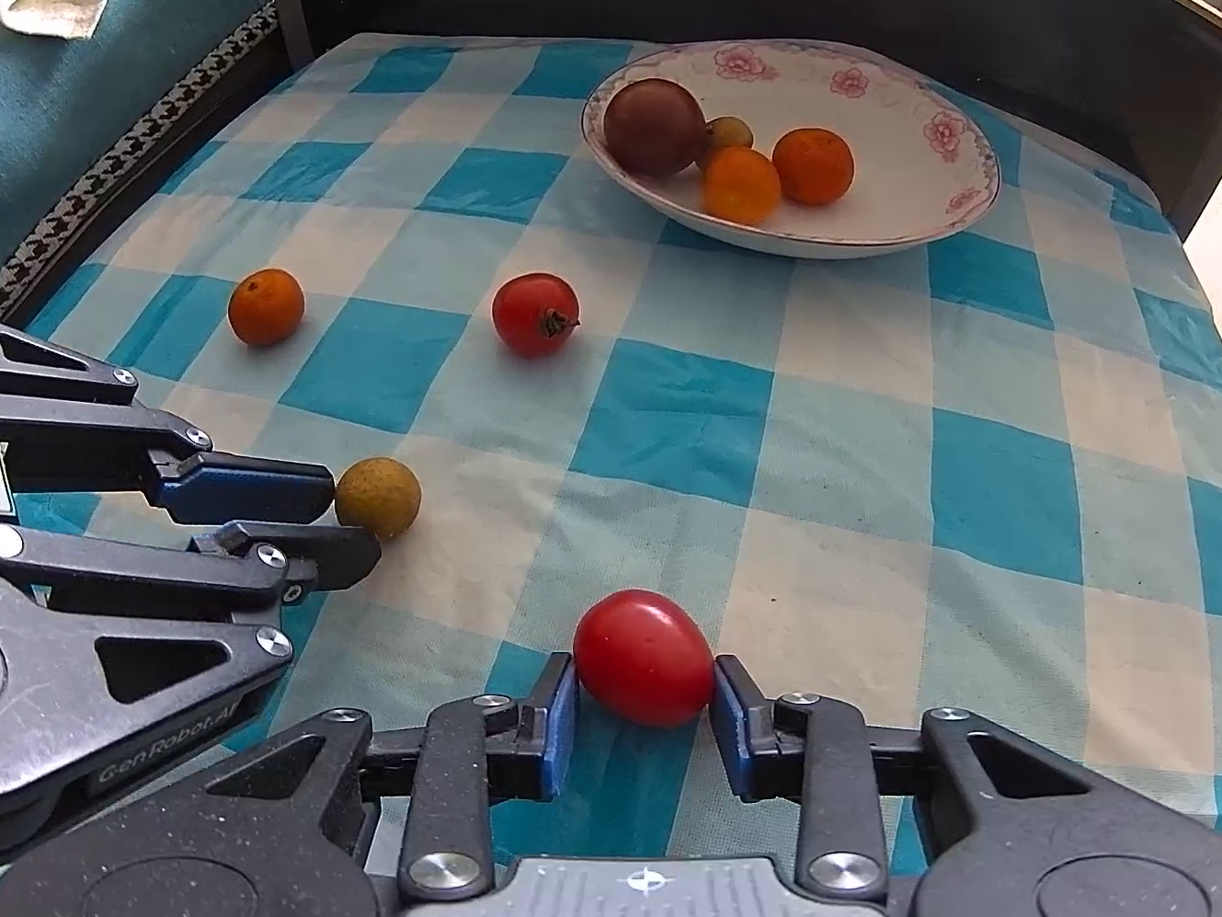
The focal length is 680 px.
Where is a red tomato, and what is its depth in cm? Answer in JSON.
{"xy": [645, 658], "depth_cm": 12.6}
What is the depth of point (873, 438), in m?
0.204
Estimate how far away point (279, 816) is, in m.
0.059
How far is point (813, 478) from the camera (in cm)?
19.6
